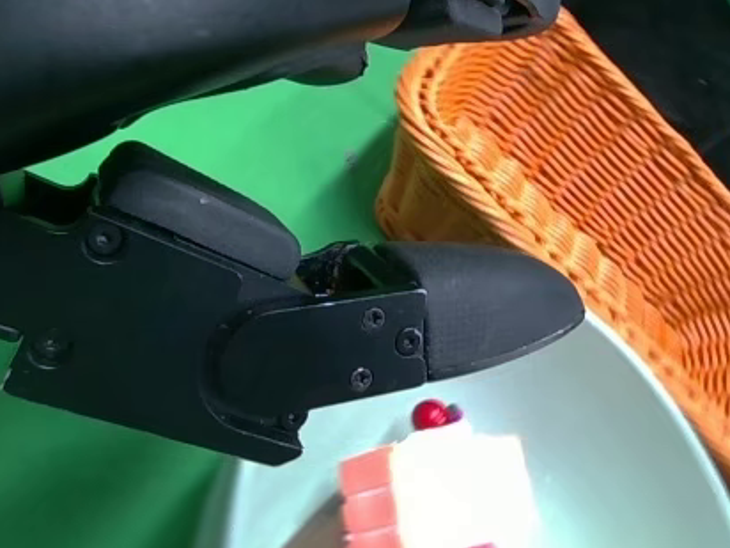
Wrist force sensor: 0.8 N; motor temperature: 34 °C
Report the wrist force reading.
The wrist force sensor reads 0.8 N.

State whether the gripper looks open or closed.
The gripper looks open, with a gap between its black fingers.

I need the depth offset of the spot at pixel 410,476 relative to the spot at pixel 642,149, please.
about -19.3 centimeters

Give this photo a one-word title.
Reaching

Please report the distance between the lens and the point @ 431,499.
about 21.7 centimeters

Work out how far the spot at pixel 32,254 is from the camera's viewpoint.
about 7.1 centimeters

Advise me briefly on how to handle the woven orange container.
Grip its rim gently.

